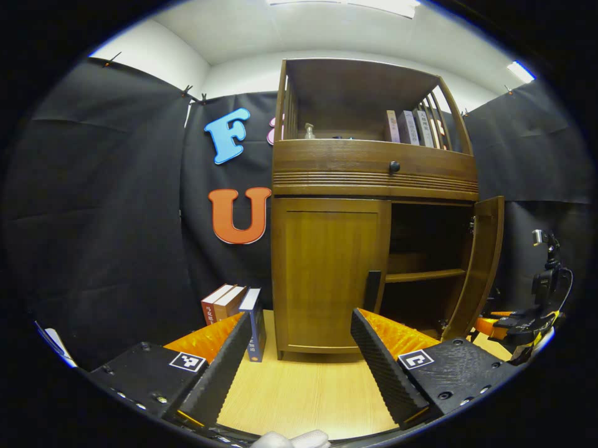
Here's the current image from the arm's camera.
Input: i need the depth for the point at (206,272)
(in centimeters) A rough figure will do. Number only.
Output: 91
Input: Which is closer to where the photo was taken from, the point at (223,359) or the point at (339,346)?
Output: point at (223,359)
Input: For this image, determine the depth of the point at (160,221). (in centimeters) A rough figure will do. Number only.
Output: 72
